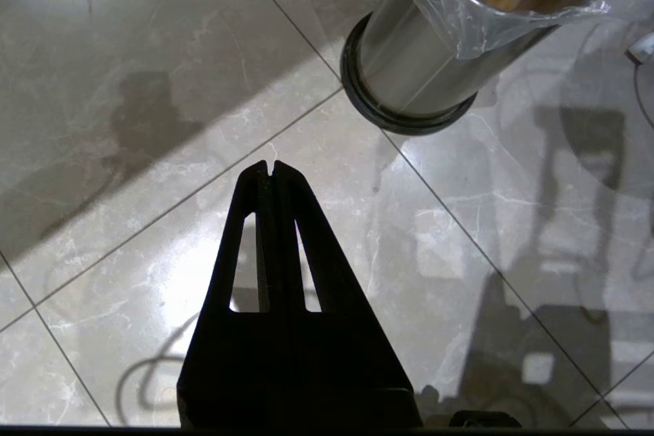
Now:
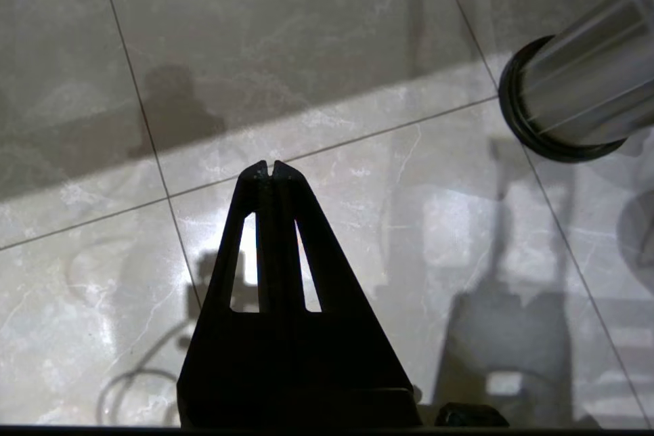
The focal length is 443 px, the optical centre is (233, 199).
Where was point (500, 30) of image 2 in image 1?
[326, 19]
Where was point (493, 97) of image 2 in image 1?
[339, 90]
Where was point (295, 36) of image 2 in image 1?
[119, 90]
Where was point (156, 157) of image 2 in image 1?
[9, 268]
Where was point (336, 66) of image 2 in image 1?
[171, 108]
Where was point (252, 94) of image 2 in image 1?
[91, 167]
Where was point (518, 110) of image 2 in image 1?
[365, 98]
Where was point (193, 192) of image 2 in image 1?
[58, 292]
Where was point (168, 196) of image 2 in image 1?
[34, 305]
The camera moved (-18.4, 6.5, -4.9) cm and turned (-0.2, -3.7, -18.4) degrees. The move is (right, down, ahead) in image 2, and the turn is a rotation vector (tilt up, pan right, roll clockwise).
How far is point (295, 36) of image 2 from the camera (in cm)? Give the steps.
Match in image 1: (119, 90)
Lens distortion: small
With the camera's turn undone = (119, 90) rotated by (0.2, 3.7, 18.4) degrees = (188, 64)
Parallax in x = 188 - 295 = -107 px
Pixels from centre = 188 - 233 = -45 px
Depth = (focal length * move right - pixels from centre * move ahead) / parallax = (443 * (-18.4) - (-45) * (-4.9)) / (-107) = (-8151.2 - 220.5) / (-107) = -8371.7 / (-107) = 78.2 cm
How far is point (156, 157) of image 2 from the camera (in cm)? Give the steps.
Match in image 1: (9, 268)
Lens distortion: small
With the camera's turn undone = (9, 268) rotated by (0.2, 3.7, 18.4) degrees = (34, 197)
Parallax in x = 34 - 156 = -122 px
Pixels from centre = 34 - 233 = -199 px
Depth = (focal length * move right - pixels from centre * move ahead) / parallax = (443 * (-18.4) - (-199) * (-4.9)) / (-122) = (-8151.2 - 975.1) / (-122) = -9126.3 / (-122) = 74.8 cm
